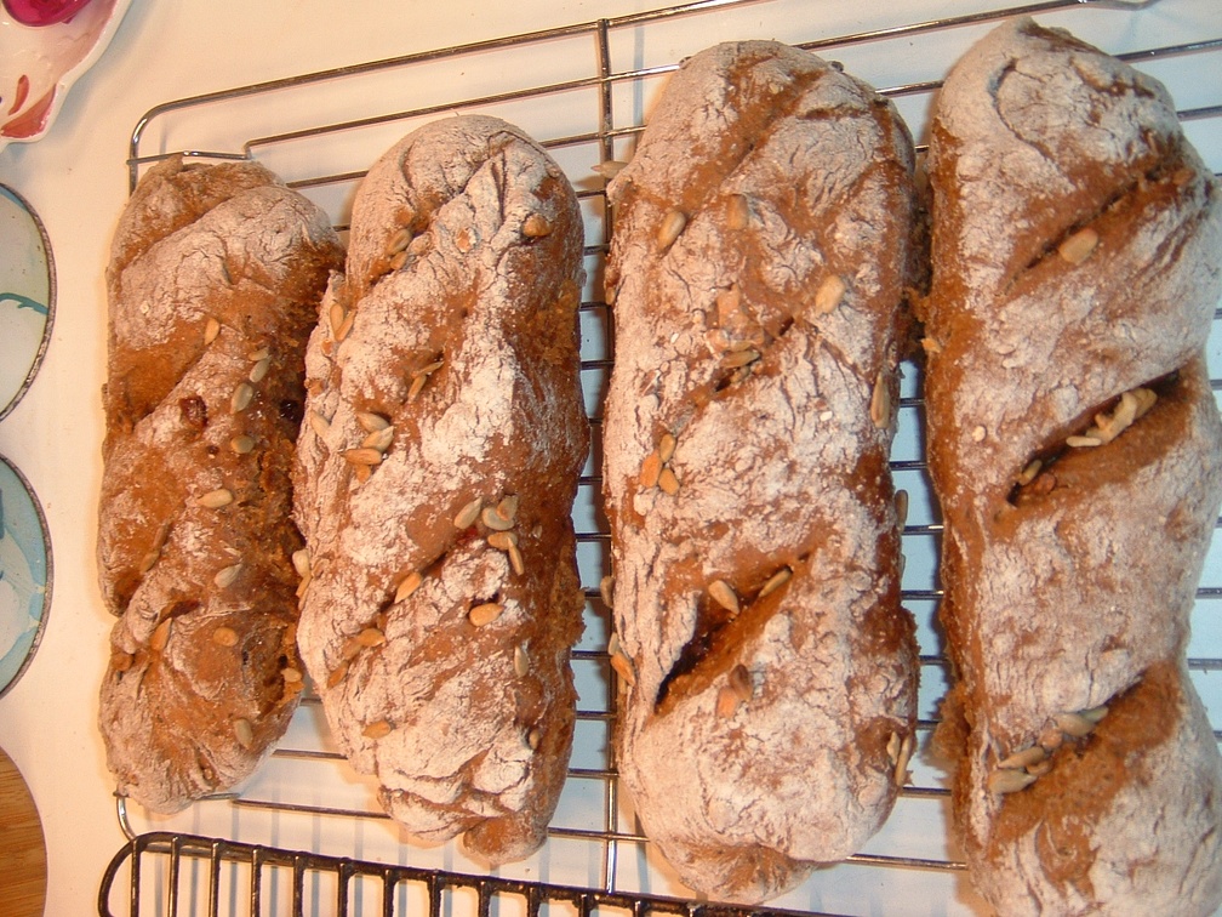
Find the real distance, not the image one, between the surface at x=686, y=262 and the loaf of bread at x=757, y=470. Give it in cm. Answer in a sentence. The real-world distance between the surface at x=686, y=262 and the loaf of bread at x=757, y=470 is approximately 6.4 centimetres.
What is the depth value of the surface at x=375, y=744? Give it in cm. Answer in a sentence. From the viewpoint of this photo, the surface at x=375, y=744 is 37.4 centimetres away.
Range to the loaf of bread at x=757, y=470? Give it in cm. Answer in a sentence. As far as I can tell, the loaf of bread at x=757, y=470 is 33.9 centimetres from the camera.
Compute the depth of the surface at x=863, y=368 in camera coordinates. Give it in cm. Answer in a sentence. The distance between the lens and the surface at x=863, y=368 is 34.3 centimetres.
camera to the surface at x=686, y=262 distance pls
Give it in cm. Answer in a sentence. As far as I can tell, the surface at x=686, y=262 is 35.1 centimetres from the camera.
